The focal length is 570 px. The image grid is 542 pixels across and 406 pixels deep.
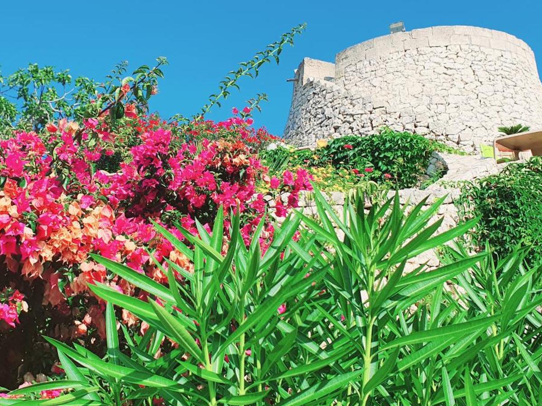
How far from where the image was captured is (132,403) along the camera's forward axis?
1409 millimetres

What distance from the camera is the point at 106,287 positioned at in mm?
1124

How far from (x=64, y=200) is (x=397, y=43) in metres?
22.2

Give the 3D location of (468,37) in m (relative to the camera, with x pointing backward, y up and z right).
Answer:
(-22.58, 6.46, 7.61)

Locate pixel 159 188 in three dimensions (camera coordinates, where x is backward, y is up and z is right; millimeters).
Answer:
(-3058, 82, -615)

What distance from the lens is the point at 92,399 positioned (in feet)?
3.58

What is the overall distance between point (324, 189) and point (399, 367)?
9.12 metres

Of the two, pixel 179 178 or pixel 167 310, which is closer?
pixel 167 310

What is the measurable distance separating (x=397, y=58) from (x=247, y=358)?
74.1 ft

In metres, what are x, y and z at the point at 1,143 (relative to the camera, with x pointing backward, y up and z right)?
(-2.95, 0.32, -1.46)

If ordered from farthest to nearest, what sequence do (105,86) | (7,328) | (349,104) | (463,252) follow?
1. (349,104)
2. (105,86)
3. (7,328)
4. (463,252)

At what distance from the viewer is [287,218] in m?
1.41

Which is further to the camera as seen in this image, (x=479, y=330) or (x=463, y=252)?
(x=463, y=252)

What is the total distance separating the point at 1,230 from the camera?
2.01 meters

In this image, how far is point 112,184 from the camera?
2.97 meters

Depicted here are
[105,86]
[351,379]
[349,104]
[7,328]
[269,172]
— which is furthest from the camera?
[349,104]

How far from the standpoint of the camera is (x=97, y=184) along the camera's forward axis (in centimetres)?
274

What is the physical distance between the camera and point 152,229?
2532 millimetres

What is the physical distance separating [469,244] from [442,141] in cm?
1459

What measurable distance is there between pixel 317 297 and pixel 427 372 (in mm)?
318

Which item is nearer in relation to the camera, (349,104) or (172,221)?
(172,221)

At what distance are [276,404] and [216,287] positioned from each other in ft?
0.85

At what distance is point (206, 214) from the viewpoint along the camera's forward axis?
3257 mm
